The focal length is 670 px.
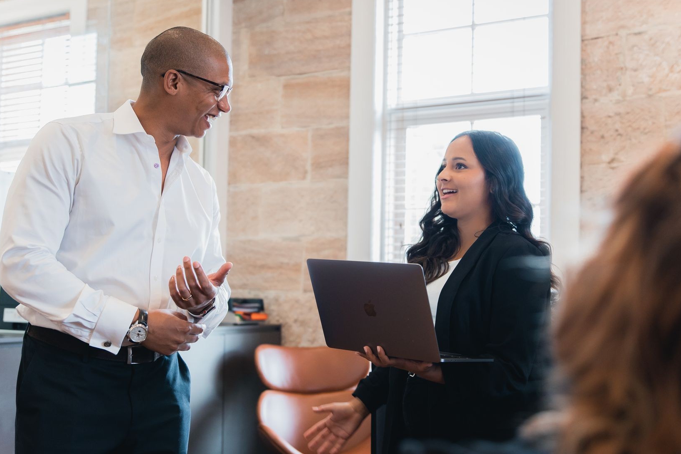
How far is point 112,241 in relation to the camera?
1.79 metres

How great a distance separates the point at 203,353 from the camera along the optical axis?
315 cm

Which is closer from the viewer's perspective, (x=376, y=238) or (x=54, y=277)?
(x=54, y=277)

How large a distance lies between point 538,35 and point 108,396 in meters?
2.72

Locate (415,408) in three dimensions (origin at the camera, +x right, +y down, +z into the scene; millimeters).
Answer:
(213, 514, 1890)

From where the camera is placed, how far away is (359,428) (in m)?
3.21

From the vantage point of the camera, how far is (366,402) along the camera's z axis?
2041mm

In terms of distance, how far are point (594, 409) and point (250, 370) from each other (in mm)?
3063

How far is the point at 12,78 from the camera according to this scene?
9.37ft

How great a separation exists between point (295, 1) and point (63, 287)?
2.68 metres

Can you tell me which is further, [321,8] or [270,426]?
[321,8]

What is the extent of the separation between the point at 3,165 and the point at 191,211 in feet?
4.04

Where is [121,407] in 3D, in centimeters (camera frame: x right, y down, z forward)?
(-56, 46, 171)

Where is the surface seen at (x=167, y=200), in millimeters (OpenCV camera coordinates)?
(-498, -77, 1940)

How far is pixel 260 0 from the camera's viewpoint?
397cm

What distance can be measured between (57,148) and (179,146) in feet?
1.29

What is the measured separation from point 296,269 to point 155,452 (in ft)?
6.61

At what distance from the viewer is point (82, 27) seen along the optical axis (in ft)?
10.7

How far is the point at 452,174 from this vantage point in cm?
214

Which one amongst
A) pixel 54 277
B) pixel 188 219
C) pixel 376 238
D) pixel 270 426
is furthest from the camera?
pixel 376 238

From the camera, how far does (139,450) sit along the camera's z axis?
1.76 meters

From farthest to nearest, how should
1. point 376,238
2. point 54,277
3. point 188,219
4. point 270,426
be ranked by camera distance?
point 376,238 → point 270,426 → point 188,219 → point 54,277

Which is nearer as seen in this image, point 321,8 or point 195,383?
point 195,383
